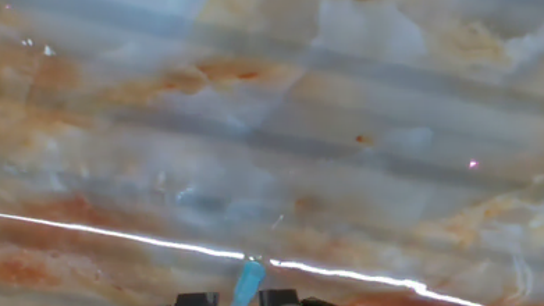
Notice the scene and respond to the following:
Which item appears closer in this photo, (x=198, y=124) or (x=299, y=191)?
(x=198, y=124)

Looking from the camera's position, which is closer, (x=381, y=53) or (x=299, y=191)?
(x=381, y=53)

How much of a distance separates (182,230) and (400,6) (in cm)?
13.5

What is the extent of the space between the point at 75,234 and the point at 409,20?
169mm

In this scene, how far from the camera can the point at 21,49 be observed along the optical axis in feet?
0.709

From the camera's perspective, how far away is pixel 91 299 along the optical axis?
0.308 meters

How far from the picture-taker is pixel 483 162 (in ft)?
0.839

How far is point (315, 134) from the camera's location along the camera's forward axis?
24.4 cm

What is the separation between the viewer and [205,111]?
9.28 inches

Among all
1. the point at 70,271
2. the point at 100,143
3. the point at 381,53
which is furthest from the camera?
the point at 70,271

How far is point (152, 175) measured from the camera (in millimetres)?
256

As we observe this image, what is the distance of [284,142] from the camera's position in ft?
0.808

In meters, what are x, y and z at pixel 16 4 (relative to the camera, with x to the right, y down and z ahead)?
(-0.085, -0.049, 0.205)

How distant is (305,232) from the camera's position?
28.1 cm

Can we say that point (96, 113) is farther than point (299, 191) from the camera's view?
No

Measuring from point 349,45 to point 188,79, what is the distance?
0.193 ft

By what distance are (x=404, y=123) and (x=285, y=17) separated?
2.56 inches

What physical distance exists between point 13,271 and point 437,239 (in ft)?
0.645

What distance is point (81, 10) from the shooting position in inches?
8.14

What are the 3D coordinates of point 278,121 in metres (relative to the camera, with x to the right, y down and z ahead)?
(0.003, -0.012, 0.240)

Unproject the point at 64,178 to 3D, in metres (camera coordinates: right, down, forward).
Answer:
(-0.085, 0.011, 0.256)

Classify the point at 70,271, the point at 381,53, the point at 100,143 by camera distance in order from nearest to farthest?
the point at 381,53 < the point at 100,143 < the point at 70,271

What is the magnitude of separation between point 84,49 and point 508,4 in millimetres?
144
